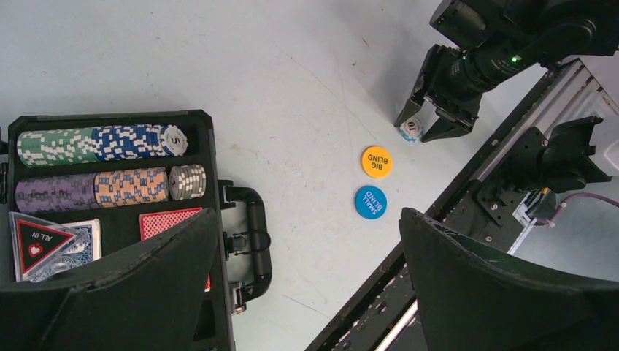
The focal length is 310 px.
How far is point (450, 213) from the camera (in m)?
0.502
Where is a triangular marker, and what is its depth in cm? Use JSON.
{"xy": [40, 238], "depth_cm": 30.7}
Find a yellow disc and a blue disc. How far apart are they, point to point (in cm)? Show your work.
Yellow disc: at (377, 161), depth ≈ 48.3 cm
Blue disc: at (371, 202), depth ≈ 47.0 cm
Offset in the image plane ≈ 6.2 cm
Depth offset = 48.3 - 47.0 = 1.3 cm
Straight-line distance = sqrt(offset in the image plane^2 + depth offset^2) = sqrt(6.2^2 + 1.3^2) = 6.3 cm
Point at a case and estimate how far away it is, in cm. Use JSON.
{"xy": [210, 156], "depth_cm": 37.6}
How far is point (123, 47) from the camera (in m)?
0.426
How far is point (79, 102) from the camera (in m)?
0.401
